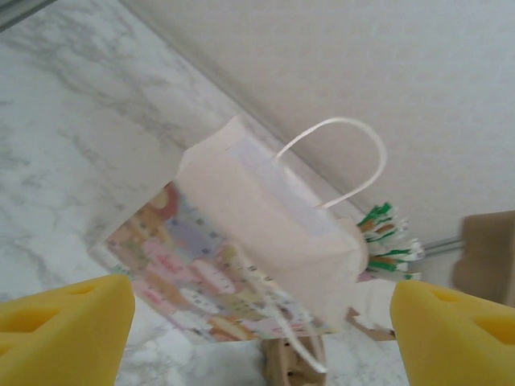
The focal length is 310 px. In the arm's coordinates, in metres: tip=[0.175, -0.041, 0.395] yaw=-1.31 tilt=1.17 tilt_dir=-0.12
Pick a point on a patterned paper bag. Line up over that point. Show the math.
Patterned paper bag: at (257, 242)
Going straight down, the gripper lands at: (37, 342)
Offset right in the picture ≈ 0.204 m
Offset up in the picture ≈ 0.134 m
Picture right, in the arm's axes = (cos(yaw), sin(yaw)) = (cos(-1.31), sin(-1.31)) = (0.258, -0.966)
Picture up, in the arm's axes = (-sin(yaw), cos(yaw)) = (0.966, 0.258)
Move = offset right · picture right + offset up · picture up = 0.204 · (0.258, -0.966) + 0.134 · (0.966, 0.258) = (0.182, -0.162) m
Target = tip + move = (0.175, -0.041) + (0.182, -0.162) = (0.357, -0.203) m
Length of the move = √(0.182² + (-0.162)²) = 0.244 m
Already lined up (within 0.02 m)? 0.244 ≥ 0.02, so no
